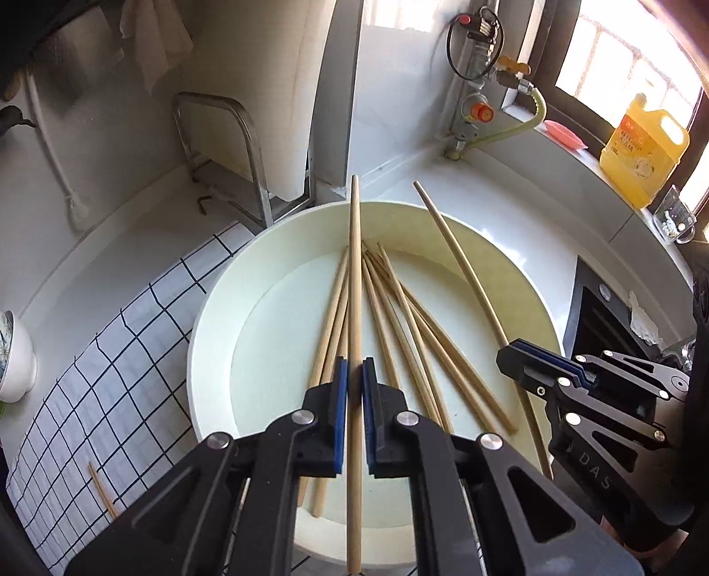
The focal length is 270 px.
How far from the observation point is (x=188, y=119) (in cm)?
26.1

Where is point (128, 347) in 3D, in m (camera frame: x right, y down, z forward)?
(-0.242, 0.054, 0.213)

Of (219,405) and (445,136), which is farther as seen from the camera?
(445,136)

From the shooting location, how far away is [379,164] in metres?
0.338

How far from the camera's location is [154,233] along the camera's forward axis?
0.310 meters

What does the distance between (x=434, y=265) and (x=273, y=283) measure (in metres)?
0.166

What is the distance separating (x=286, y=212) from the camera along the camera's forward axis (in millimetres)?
306

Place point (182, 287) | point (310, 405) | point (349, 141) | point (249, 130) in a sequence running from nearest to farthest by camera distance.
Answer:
point (310, 405) < point (249, 130) < point (182, 287) < point (349, 141)

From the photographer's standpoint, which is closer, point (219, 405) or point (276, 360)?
point (219, 405)

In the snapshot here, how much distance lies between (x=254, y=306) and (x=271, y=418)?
3.96 inches

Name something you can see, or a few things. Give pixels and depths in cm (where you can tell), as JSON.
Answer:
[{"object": "checked cloth", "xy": [111, 377]}, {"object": "gas valve", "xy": [479, 110], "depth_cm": 31.9}, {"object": "round cream basin", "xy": [212, 319], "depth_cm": 18.0}, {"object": "metal rack", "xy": [231, 146], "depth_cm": 23.8}, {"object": "yellow jug", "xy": [642, 146]}, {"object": "wooden chopstick", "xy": [354, 275], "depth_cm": 14.6}]

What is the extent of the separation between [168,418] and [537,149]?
65.3 cm

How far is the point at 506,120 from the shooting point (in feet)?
1.171

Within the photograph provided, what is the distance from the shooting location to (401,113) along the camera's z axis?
11.57 inches

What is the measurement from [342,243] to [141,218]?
0.341 metres

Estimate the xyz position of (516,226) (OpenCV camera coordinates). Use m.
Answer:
(0.267, -0.117, 0.379)

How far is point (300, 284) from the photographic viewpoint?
0.831ft

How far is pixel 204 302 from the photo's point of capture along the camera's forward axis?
0.173 m
